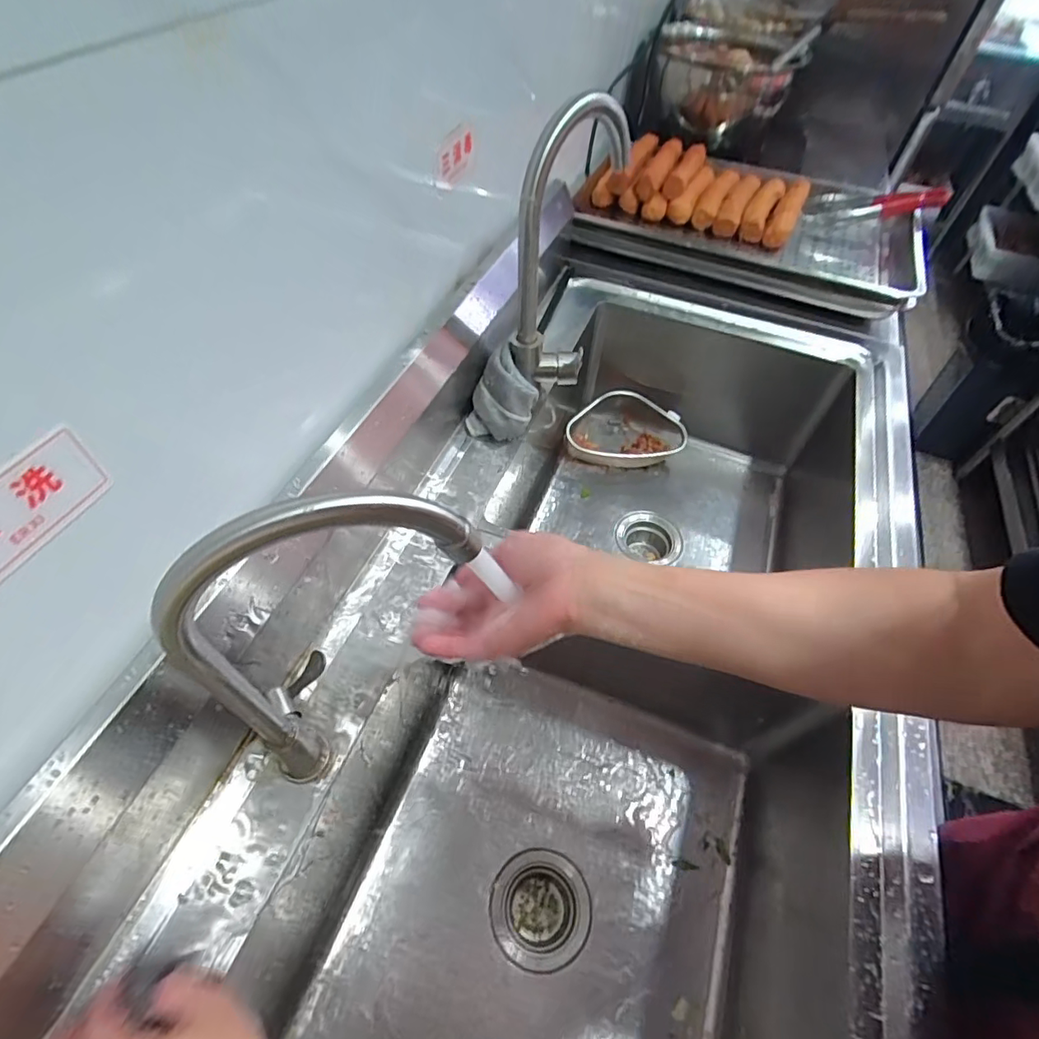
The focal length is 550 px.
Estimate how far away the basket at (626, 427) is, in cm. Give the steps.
Edges: (566, 424), (687, 440)
Actual size ~ 23.0 cm
Size in the image = sqrt((687 - 566)**2 + (440 - 424)**2) = 122 px
Depth = focal length * actual size / size in the image = 550 * 23.0 / 122 = 103.7 cm
